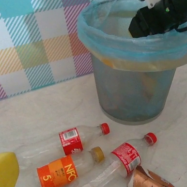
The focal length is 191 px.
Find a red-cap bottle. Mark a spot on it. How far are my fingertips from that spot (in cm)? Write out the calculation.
Where the fingertips would meet: at (109, 162), depth ≈ 9.3 cm
Red-cap bottle: at (125, 159), depth ≈ 41.8 cm
Forward = object depth − fingertip depth = 41.8 − 9.3 = 32.5 cm
Right of the fingertips ≈ 3.8 cm
Down from the fingertips ≈ 11.5 cm
Distance = √(forward² + right² + down²) = √(32.5² + 3.8² + 11.5²) = 34.7 cm
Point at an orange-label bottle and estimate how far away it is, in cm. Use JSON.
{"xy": [58, 173], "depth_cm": 39.9}
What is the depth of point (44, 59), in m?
0.66
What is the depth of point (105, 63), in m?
0.40
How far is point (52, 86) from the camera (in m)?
0.70
